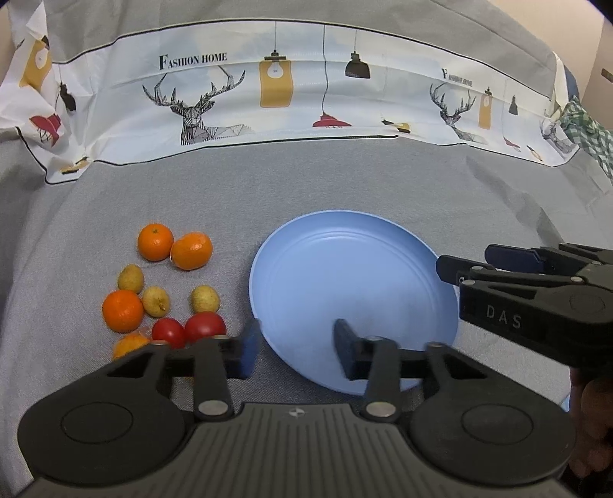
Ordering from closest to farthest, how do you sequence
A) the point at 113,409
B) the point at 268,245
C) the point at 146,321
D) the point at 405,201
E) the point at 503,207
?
1. the point at 113,409
2. the point at 146,321
3. the point at 268,245
4. the point at 405,201
5. the point at 503,207

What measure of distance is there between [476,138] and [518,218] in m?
0.332

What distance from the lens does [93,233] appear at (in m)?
0.279

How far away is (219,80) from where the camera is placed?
448 millimetres

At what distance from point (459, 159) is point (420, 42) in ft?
0.997

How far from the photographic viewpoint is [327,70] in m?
0.481

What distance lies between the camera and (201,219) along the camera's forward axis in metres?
0.316

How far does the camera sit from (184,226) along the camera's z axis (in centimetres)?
30.6

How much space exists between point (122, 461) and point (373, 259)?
29.0 cm

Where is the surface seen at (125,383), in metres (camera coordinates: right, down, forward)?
(-0.048, 0.035, 0.062)

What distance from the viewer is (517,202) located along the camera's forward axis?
0.418 m

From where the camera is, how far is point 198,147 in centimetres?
40.8

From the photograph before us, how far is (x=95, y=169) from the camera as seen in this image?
1.092 ft

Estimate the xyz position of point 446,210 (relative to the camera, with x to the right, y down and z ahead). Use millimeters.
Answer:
(220, -69, 382)

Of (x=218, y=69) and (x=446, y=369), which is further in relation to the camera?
(x=218, y=69)

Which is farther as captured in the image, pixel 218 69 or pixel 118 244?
pixel 218 69

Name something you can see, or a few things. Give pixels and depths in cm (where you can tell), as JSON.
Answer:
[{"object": "printed white cloth", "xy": [276, 92], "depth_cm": 48.0}, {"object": "empty blue plate", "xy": [353, 276], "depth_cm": 28.5}, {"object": "green checked cloth", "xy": [590, 134]}]

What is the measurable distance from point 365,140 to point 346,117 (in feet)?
0.306
